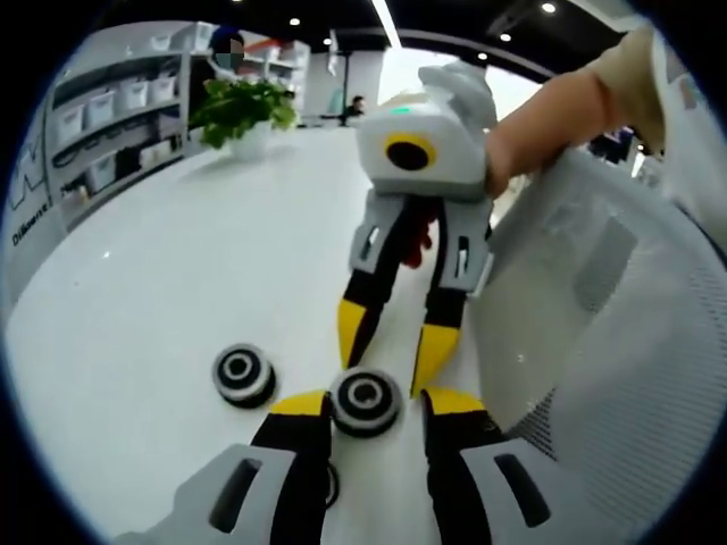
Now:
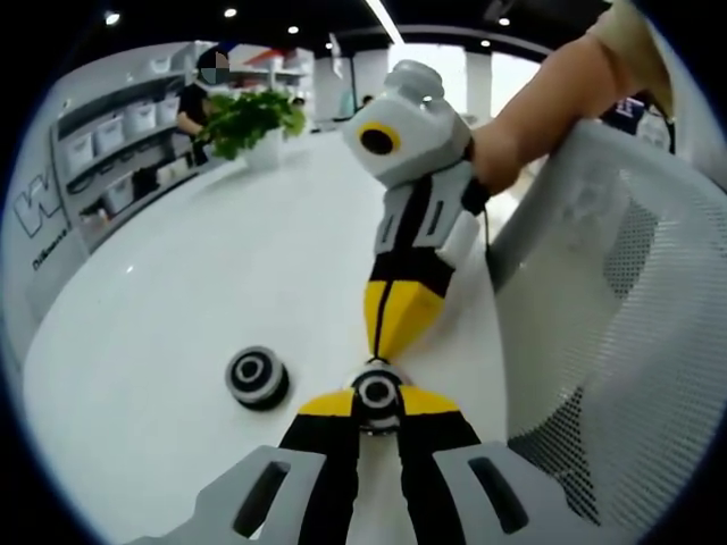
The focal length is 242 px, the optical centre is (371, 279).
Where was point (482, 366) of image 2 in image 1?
[459, 370]
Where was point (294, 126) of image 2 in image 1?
[283, 120]
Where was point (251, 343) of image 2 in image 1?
[238, 340]
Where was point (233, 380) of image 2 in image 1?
[220, 377]
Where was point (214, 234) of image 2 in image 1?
[196, 224]
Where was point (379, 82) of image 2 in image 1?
[372, 84]
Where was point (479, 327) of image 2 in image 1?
hidden
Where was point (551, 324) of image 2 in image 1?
[525, 335]
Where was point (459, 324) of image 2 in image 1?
hidden
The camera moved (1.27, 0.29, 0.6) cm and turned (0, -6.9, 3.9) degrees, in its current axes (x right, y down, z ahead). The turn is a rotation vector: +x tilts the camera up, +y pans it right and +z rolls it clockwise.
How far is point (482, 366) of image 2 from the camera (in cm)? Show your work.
In image 1: (459, 370)
Lens distortion: too large to triangulate
Estimated depth: about 14.8 cm
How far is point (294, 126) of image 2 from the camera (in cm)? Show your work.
In image 1: (283, 120)
Lens distortion: too large to triangulate
Estimated depth: about 62.6 cm
